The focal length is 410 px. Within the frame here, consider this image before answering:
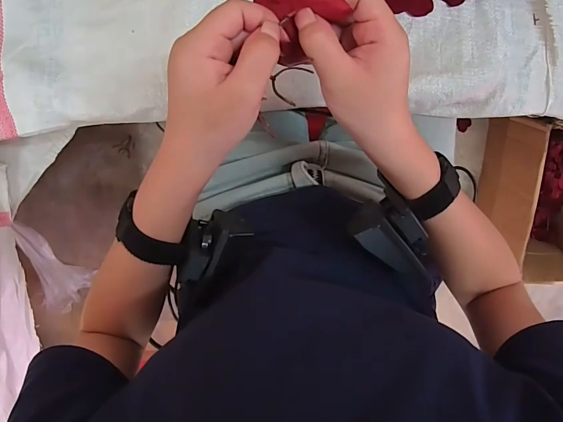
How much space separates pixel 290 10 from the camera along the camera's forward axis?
0.700 feet

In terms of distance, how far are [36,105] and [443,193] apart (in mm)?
379

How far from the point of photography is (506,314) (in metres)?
0.286

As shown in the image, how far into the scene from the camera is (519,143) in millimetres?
797

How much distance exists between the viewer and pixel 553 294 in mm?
1174

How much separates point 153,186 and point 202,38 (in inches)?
3.89

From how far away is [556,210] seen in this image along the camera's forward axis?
38.95 inches

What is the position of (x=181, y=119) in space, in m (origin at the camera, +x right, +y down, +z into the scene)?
(-0.055, -0.052, 0.221)

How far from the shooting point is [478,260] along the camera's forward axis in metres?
0.297

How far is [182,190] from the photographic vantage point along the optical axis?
0.245 meters

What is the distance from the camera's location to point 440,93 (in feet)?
1.165

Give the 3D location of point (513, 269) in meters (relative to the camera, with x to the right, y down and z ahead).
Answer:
(0.197, 0.044, 0.303)

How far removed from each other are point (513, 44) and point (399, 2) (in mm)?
126

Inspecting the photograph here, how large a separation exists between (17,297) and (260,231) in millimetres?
644

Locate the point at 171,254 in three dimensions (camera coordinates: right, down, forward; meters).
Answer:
(-0.075, 0.029, 0.270)

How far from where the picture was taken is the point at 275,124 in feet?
1.383
